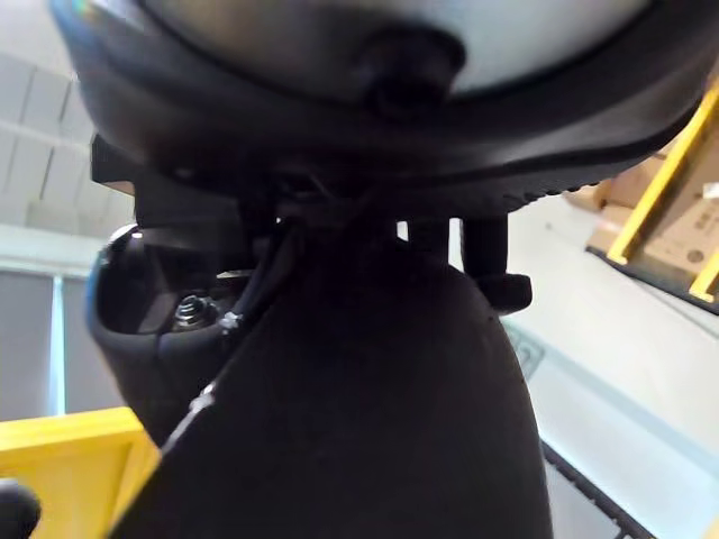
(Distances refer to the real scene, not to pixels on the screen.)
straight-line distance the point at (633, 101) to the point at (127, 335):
0.102 metres.
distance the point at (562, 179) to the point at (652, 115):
0.018 metres.
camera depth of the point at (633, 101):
0.058 metres.
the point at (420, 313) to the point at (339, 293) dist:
0.017 metres.
